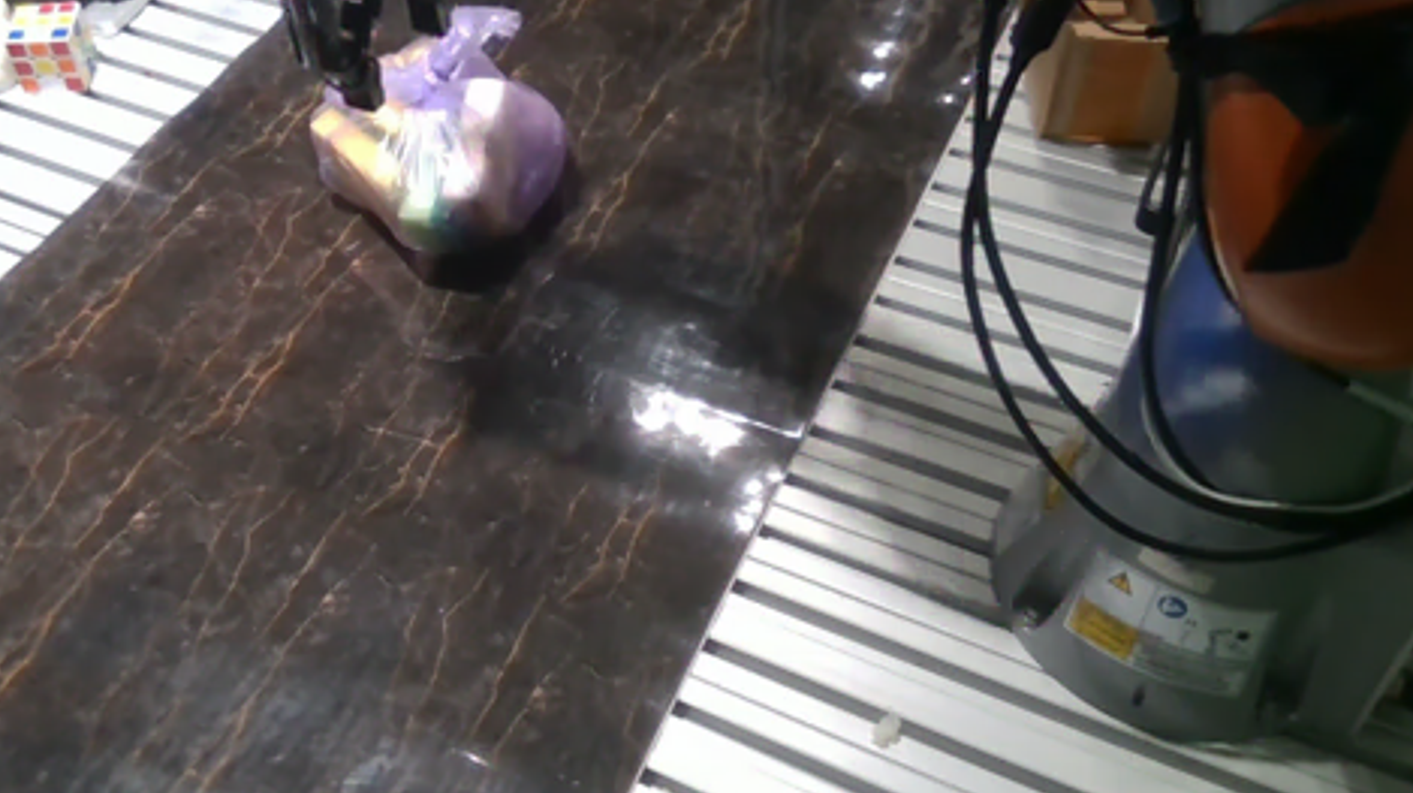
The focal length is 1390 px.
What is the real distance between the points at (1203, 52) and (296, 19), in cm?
45.0
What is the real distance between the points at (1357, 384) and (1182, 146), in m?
0.107
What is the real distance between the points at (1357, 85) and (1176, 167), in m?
0.084
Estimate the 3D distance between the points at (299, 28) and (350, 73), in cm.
4.8
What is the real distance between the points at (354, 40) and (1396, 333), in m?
0.523
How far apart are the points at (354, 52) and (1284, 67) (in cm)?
47.5
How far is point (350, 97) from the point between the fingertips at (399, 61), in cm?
5.4
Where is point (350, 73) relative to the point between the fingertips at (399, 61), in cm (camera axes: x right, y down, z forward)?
-2.1, 1.7, -5.1
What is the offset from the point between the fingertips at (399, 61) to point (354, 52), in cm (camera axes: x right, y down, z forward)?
-1.7, 0.8, -6.5
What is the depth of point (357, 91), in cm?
79.3
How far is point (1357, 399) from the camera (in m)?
0.507
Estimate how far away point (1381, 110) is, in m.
0.457
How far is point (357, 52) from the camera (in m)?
0.770
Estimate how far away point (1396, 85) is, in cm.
45.3
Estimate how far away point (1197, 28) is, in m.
0.501
